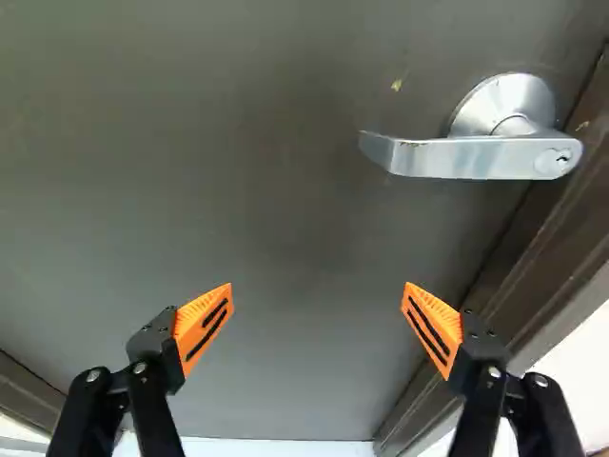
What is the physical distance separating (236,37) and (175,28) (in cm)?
4.6

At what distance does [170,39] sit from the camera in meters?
0.168

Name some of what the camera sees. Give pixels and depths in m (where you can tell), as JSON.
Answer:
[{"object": "lever", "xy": [458, 157]}, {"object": "dark door", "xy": [237, 209], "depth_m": 0.248}]

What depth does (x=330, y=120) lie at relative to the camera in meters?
0.197

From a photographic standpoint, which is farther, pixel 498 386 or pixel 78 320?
pixel 78 320

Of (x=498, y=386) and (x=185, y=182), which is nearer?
(x=498, y=386)

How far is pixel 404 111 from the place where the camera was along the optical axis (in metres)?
0.190

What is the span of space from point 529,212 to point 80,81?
16.80 inches

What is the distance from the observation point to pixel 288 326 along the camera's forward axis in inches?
14.69

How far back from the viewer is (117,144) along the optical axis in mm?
211

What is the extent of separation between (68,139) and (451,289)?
0.466 meters

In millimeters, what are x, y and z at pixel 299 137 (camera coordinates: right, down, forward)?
(-12, -91, 205)

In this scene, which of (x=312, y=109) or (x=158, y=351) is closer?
(x=158, y=351)

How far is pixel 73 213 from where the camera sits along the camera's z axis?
0.256m

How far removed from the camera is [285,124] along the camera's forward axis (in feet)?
0.654

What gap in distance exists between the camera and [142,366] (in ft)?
0.332

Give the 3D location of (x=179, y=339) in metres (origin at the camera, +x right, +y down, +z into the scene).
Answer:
(-0.071, 0.054, 0.120)

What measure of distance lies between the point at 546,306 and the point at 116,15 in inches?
17.44
